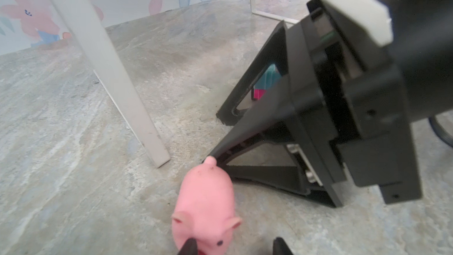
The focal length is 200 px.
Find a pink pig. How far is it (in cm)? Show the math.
Location: (203, 219)
Endpoints: (178, 196), (236, 227)
Size in pixels = sqrt((236 - 178)^2 + (227 - 196)^2) = 66 px
Physical size: about 3.3 cm
Depth = focal length * physical size / size in pixels = 200 * 3.3 / 66 = 10.0 cm
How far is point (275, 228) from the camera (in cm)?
11.0
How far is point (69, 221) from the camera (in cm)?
12.3
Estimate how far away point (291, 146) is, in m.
0.09
